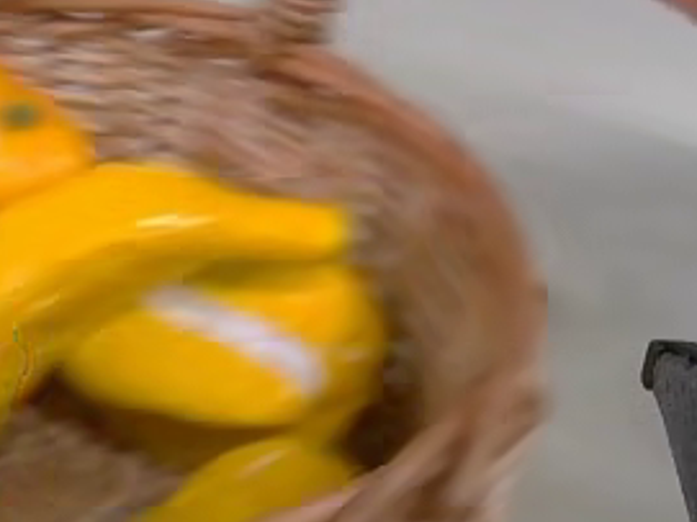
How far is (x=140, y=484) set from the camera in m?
0.236

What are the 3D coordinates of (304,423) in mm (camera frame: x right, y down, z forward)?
(-10, 36, 223)

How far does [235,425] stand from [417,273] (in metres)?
0.053

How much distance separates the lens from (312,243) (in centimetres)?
22.9

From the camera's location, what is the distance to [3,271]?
0.204 metres

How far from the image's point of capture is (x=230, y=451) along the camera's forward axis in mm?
222

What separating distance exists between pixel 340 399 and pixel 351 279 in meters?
0.029

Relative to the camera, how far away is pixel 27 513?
227mm

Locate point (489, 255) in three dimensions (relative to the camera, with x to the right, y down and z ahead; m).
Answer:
(0.027, -0.001, 0.205)

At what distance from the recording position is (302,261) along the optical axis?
0.230 metres

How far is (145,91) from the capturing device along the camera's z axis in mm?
266

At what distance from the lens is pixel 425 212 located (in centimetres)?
23.2

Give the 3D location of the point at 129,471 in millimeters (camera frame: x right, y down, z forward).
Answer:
(-52, 51, 237)

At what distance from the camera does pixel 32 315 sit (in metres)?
0.204

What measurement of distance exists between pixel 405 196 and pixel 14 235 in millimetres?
89
